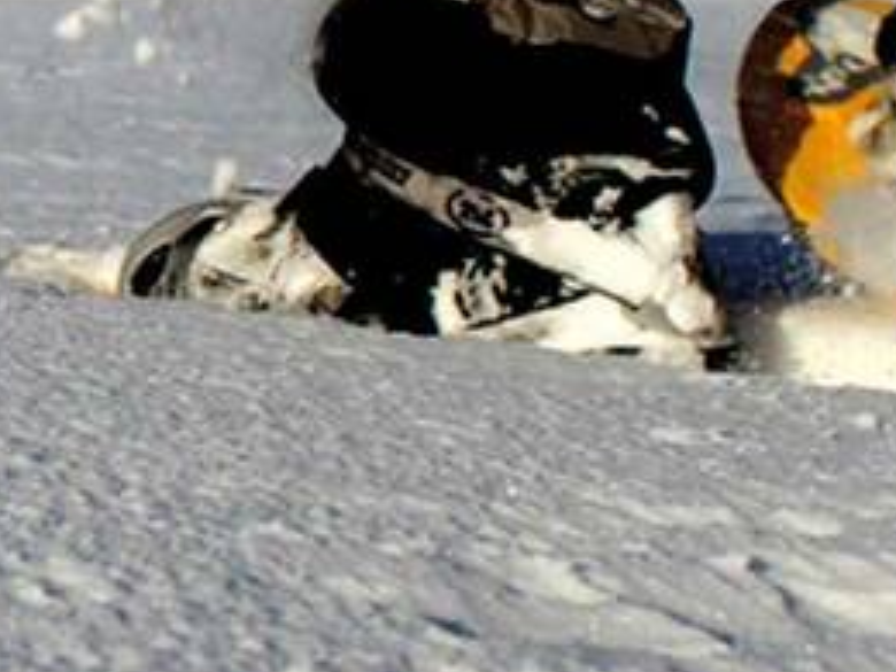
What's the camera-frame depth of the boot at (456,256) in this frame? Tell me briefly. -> 1.6 meters, roughly.
